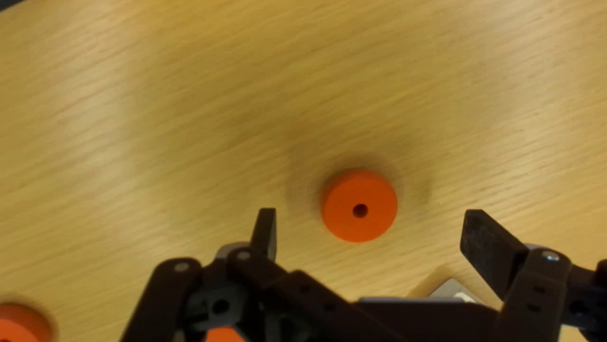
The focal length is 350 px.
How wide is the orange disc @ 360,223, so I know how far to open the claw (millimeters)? Approximately 36 millimeters.
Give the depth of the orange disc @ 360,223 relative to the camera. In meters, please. 0.17 meters from the camera.
